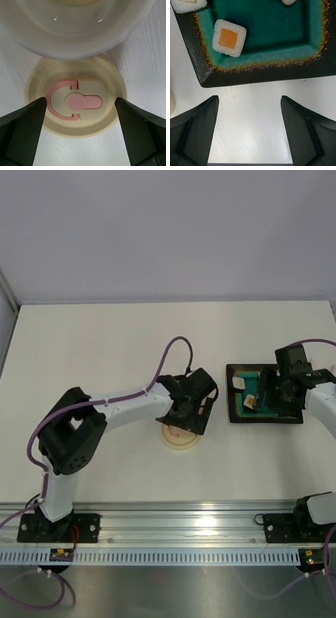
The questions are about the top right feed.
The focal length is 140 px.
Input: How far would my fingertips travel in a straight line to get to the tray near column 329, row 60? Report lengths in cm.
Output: 11 cm
